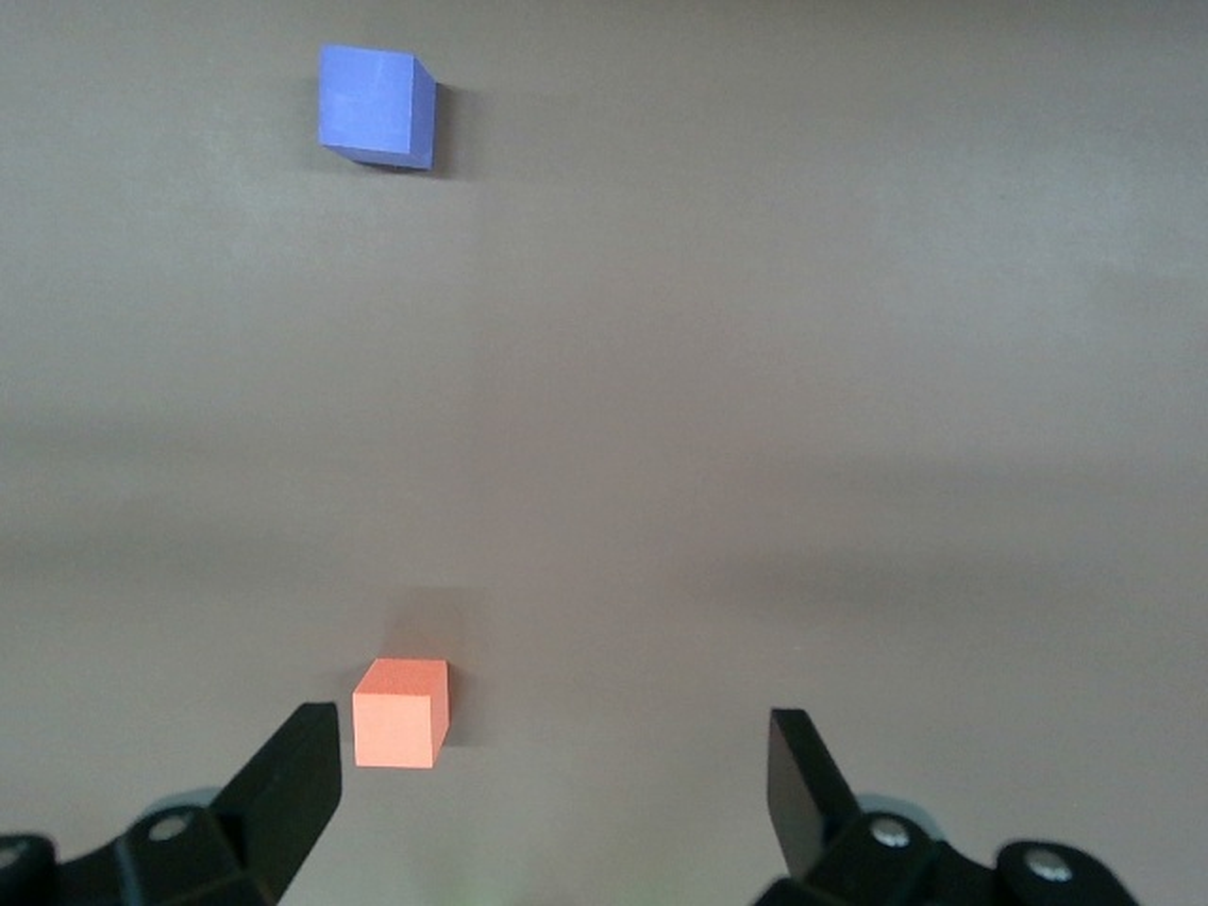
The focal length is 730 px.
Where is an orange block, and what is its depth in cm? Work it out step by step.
Pixel: (401, 699)
Edges: (401, 659), (401, 767)
Size in the image = 767 - 659 = 108 px
True size ~ 8.3 cm
Distance = focal length * true size / size in the image = 730 * 8.3 / 108 = 56.1 cm
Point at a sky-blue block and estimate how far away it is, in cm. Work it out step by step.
Pixel: (374, 93)
Edges: (319, 101), (435, 112)
Size in the image = sqrt((435 - 319)**2 + (112 - 101)**2) = 117 px
True size ~ 7.7 cm
Distance = focal length * true size / size in the image = 730 * 7.7 / 117 = 48.0 cm
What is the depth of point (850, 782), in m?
0.640
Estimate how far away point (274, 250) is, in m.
0.541
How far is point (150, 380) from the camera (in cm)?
56.1
